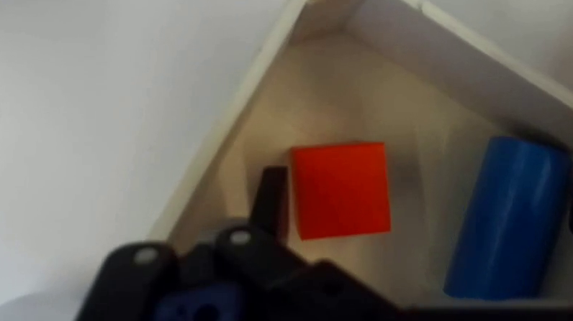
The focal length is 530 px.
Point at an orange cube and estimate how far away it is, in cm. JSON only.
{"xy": [337, 170], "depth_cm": 17.3}
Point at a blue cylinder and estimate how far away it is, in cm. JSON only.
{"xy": [510, 230], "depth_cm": 18.3}
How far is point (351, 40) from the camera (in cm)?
20.0
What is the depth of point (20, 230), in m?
0.18
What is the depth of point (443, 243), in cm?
20.4
